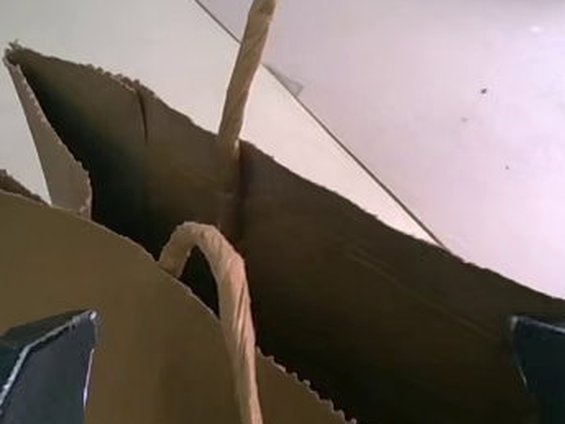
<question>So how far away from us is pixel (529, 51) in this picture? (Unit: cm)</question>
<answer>43.7</answer>
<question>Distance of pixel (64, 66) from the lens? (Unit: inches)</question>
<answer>5.9</answer>
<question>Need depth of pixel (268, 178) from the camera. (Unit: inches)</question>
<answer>4.9</answer>
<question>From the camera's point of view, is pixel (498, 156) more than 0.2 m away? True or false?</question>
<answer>True</answer>
